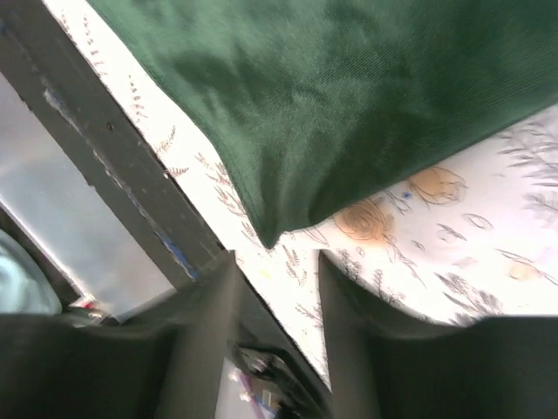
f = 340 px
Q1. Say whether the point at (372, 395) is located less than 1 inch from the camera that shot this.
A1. no

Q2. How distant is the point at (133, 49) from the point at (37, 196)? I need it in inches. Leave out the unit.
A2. 15.0

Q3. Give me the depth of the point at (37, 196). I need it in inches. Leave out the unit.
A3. 17.6

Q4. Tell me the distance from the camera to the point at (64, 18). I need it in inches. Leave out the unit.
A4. 7.6

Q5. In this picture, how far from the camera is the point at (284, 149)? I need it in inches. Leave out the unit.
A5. 5.8

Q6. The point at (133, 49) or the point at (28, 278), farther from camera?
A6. point at (28, 278)

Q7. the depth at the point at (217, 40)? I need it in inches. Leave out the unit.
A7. 5.4

